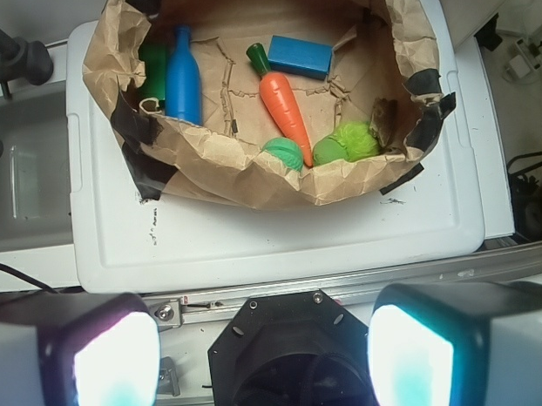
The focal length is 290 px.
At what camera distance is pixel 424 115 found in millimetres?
178

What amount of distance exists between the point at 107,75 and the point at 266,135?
0.147 meters

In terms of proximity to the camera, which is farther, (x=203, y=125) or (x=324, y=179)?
(x=203, y=125)

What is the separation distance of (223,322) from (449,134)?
29.5 centimetres

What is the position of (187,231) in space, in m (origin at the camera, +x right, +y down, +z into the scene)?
(-0.081, 0.027, 0.276)

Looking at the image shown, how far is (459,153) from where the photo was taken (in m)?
0.294

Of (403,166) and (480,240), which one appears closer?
(403,166)

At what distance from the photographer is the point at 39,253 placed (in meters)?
0.268

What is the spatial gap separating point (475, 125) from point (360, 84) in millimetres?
130

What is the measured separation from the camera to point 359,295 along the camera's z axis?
0.277 metres

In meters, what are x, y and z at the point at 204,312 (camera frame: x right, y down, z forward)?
(-0.064, 0.105, 0.269)

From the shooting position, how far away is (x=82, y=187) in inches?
10.79

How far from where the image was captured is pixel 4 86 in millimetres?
278

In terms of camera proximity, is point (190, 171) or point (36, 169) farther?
point (36, 169)

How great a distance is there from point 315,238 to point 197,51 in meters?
0.225

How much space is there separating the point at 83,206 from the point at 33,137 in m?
0.098

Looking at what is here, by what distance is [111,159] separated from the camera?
27.8cm

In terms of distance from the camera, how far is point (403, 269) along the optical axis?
281 mm

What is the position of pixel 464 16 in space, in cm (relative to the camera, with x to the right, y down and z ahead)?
(19.2, -18.5, 27.1)

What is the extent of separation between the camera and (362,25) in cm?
29.7

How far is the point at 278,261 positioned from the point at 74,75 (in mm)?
290
